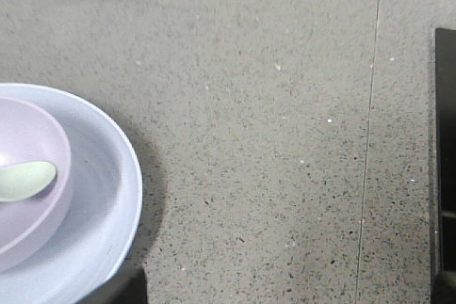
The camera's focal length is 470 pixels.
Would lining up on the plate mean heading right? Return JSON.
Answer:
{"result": false}
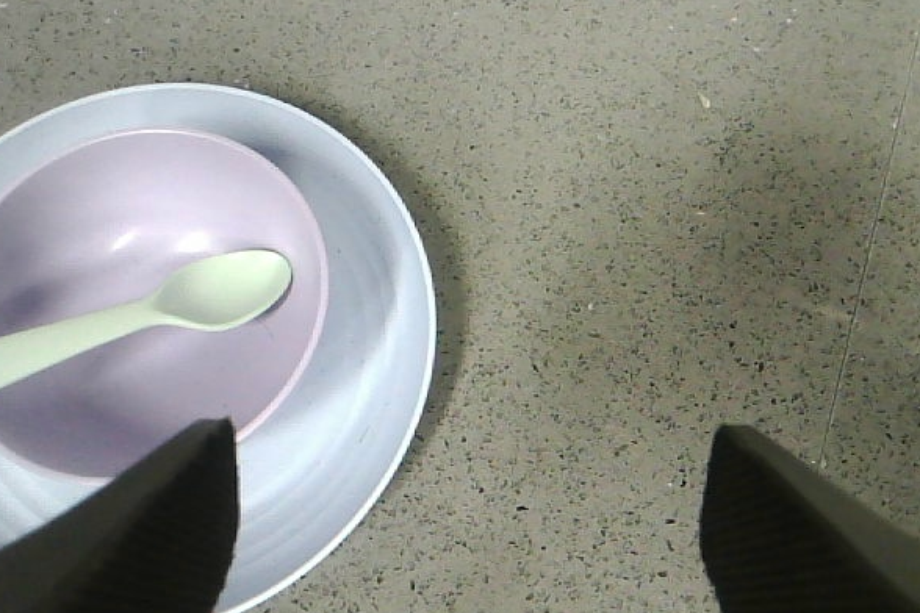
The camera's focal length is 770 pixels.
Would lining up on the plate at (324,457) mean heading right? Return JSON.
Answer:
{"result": false}
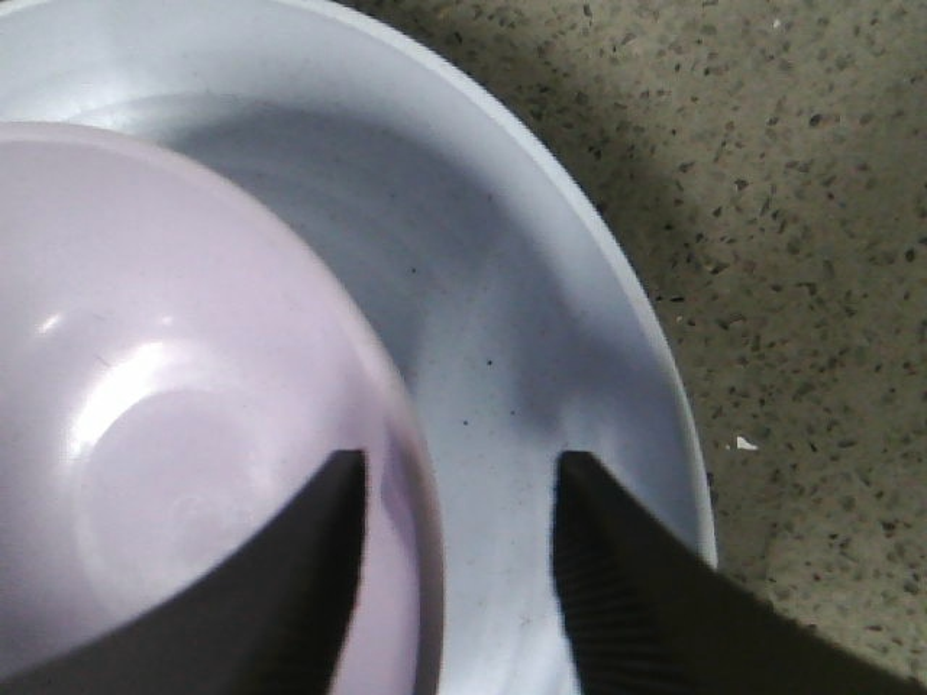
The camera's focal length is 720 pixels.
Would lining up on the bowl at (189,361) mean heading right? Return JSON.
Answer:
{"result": false}
